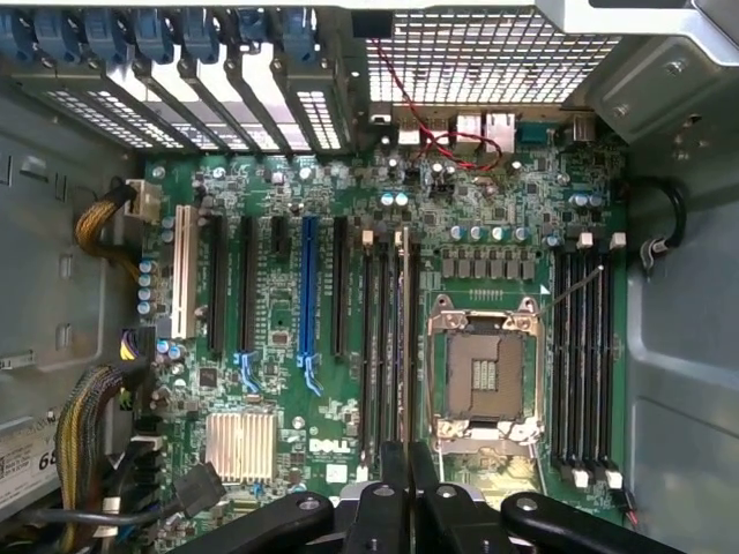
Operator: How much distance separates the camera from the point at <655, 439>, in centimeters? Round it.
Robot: ~26 cm
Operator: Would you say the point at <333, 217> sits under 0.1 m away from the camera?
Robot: Nope
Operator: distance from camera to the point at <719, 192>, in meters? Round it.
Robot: ~0.22 m
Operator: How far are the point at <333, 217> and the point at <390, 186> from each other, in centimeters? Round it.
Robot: ~4 cm
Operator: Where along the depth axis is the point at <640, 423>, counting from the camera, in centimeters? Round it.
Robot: ~28 cm
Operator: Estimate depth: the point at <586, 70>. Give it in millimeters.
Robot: ~224 mm
